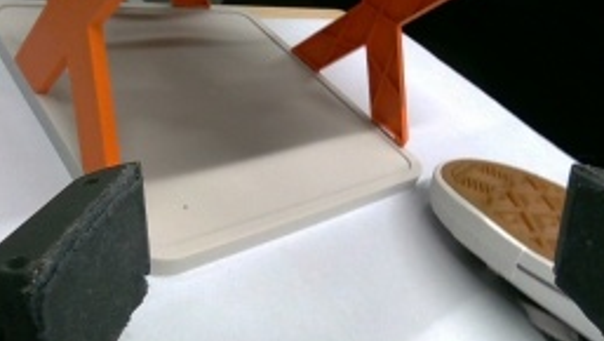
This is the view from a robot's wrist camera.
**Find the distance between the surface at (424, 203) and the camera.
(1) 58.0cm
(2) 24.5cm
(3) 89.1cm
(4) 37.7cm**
4

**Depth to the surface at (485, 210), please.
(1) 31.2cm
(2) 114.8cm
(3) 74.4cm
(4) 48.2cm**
1

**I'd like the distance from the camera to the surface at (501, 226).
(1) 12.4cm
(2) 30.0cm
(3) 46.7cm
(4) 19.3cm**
2

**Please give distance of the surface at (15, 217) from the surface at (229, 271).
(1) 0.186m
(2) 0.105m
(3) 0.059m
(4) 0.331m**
2

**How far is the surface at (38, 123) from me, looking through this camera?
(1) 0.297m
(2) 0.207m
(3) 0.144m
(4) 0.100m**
1

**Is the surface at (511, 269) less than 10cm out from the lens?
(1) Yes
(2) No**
2

